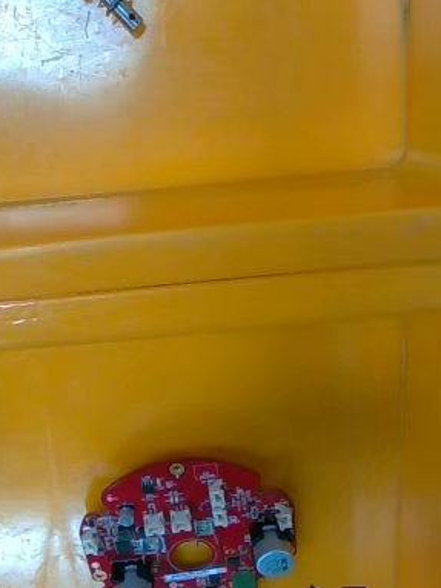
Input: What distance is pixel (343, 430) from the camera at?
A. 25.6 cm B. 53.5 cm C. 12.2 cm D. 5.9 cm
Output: A
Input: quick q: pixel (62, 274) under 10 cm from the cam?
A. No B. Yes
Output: A
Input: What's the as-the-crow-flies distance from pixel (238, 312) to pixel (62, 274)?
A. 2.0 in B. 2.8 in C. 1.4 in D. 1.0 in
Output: A
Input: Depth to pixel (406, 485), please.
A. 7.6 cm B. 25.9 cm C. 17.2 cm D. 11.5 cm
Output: B
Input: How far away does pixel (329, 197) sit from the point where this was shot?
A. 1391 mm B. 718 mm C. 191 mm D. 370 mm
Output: C
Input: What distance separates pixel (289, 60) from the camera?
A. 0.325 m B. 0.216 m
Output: B
